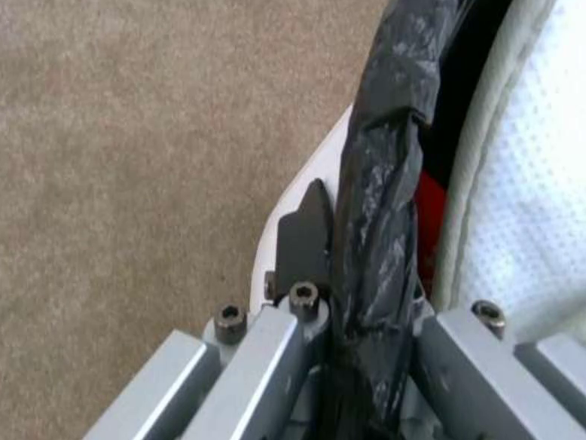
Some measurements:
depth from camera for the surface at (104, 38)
47.9 centimetres.
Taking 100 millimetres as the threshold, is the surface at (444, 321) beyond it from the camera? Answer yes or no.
No.
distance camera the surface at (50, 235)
39.1 centimetres.
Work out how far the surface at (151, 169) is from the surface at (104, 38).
16.4 centimetres.
